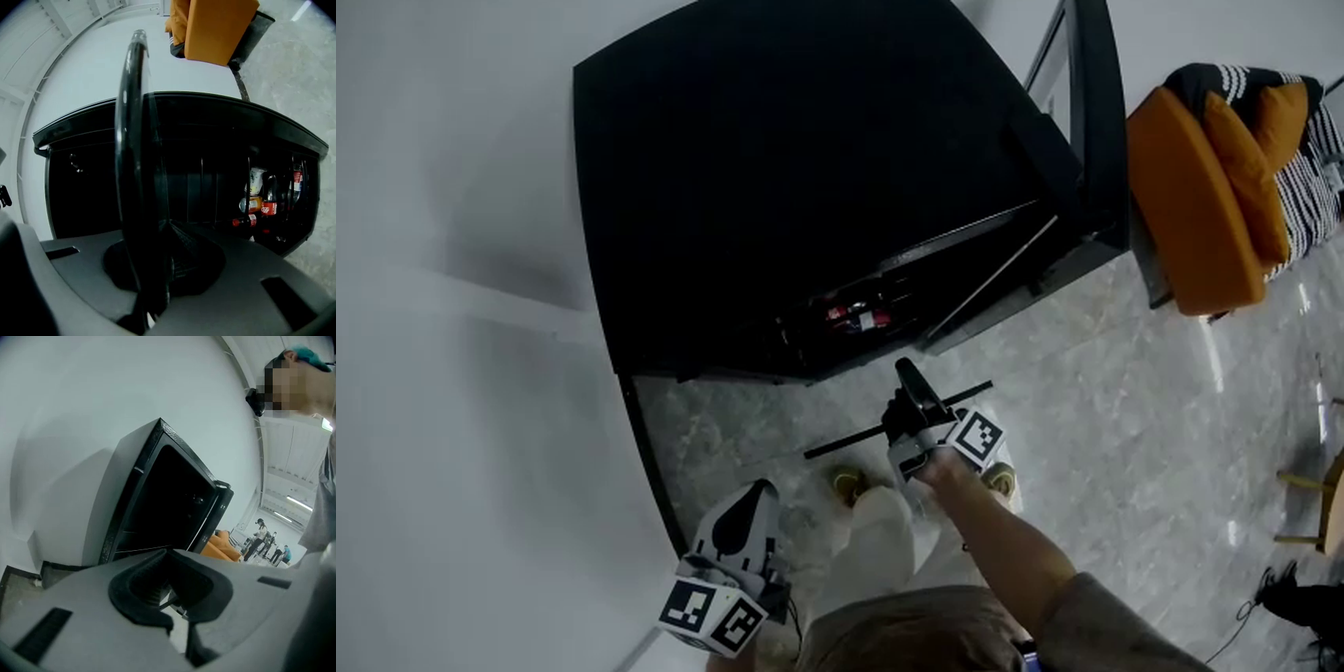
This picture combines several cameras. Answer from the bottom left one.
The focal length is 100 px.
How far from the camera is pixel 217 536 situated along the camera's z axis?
1316 millimetres

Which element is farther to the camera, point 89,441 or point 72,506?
point 72,506

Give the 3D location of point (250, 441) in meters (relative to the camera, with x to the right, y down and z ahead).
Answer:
(1.374, -1.040, 1.260)

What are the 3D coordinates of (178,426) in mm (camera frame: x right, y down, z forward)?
(68, -514, 569)

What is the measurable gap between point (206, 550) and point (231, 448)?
1.30 m

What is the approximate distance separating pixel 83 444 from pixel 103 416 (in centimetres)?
16.3

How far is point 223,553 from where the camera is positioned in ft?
3.67

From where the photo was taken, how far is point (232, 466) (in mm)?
1181

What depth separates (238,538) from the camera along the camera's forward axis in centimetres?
249.5

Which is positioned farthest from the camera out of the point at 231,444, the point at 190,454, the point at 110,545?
the point at 231,444

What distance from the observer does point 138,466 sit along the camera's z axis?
18.0 cm

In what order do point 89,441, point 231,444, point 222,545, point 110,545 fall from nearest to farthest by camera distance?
point 110,545 < point 89,441 < point 231,444 < point 222,545

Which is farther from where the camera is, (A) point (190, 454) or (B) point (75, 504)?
(B) point (75, 504)

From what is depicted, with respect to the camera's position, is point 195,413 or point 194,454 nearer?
point 194,454

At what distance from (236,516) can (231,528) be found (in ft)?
1.37

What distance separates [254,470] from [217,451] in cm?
184.8

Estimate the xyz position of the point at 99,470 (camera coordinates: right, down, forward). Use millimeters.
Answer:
(-349, -171, 445)

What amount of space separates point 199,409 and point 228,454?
2.154ft

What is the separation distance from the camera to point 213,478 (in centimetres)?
35.9

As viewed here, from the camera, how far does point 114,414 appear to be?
36.2cm

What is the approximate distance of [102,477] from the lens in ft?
1.51

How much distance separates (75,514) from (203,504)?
0.67 meters

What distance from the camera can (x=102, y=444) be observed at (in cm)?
40.0
